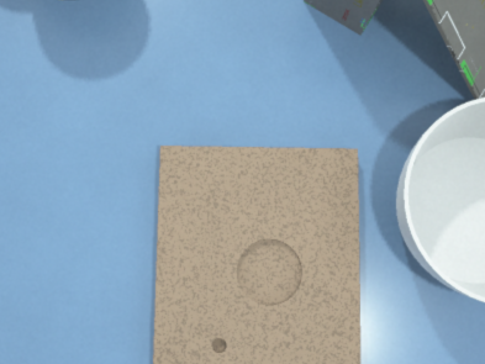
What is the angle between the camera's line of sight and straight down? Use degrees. 9
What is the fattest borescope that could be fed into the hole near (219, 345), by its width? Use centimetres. 1.0
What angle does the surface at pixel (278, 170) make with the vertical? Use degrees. 90
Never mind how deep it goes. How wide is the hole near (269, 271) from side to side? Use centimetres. 4.6
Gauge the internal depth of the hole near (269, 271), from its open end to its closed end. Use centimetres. 0.4
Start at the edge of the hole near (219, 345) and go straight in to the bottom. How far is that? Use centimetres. 0.6
